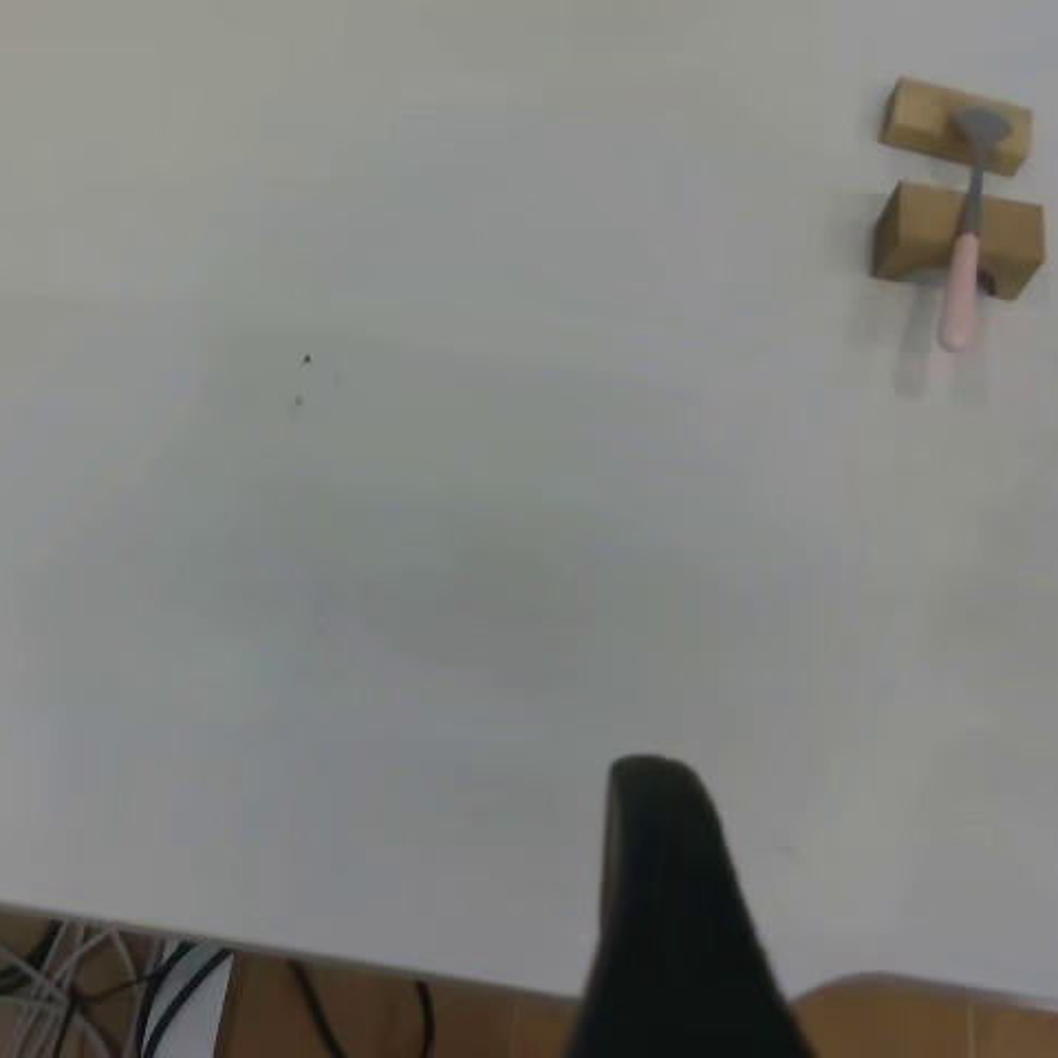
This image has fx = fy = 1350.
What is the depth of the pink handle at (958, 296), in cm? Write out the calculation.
Real size ≈ 4.9 cm
Edge pixels: (956, 351), (962, 235)
Apparent size = sqrt((962 - 956)^2 + (351 - 235)^2) = 116 px
Distance = focal length * real size / apparent size = 1350 * 4.9 / 116 = 57.0 cm
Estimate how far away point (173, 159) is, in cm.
60.4
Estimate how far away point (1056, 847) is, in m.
0.480
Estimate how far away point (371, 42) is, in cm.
63.7
